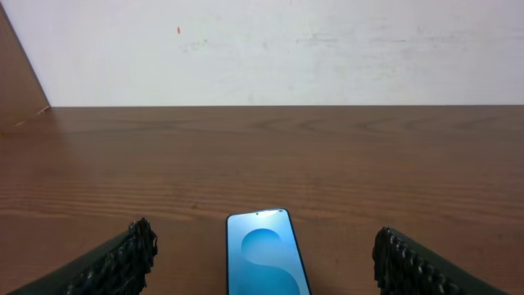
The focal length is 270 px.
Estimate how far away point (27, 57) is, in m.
0.58
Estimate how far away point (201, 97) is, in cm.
61.5
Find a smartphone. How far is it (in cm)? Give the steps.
Pixel: (266, 271)
Edges: (227, 252), (299, 251)
Apparent span = √((299 − 227)² + (252 − 251)²) = 72 px
Actual span ≈ 7.4 cm
Depth = focal length × actual span / apparent span = 270 × 7.4 / 72 = 27.8 cm
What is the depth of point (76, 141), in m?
0.50
